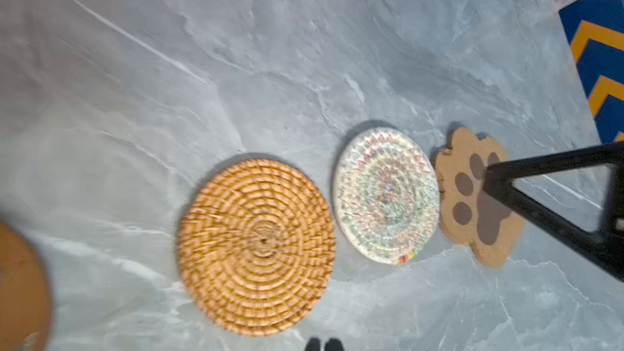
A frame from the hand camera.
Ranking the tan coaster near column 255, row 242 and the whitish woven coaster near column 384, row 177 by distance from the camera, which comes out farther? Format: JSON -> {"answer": "whitish woven coaster"}
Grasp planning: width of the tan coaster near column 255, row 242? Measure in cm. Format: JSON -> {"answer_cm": 10.6}
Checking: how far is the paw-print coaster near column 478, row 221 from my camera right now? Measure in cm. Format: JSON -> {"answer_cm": 33.1}
